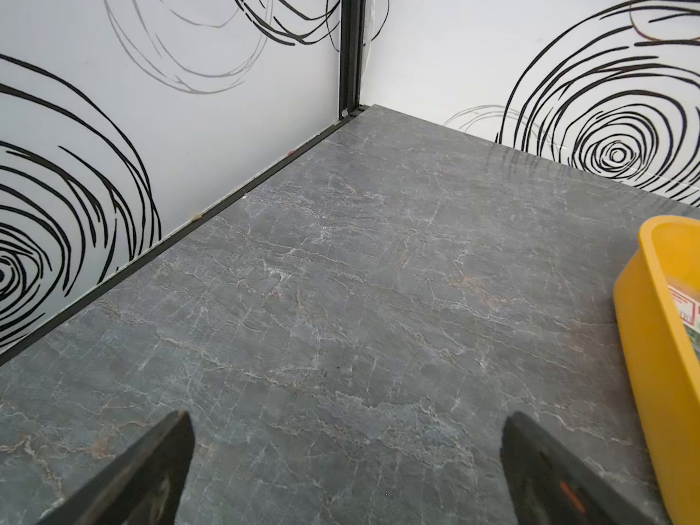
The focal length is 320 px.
[request] if the hand moves 1 in straight ahead, does it still fall short of the yellow box at column 686, row 463
(yes/no)
[reply] yes
[request] Could you work out how far sideways the hand has to go to line up with the yellow box at column 686, row 463?
[reply] 7.2 in to the right
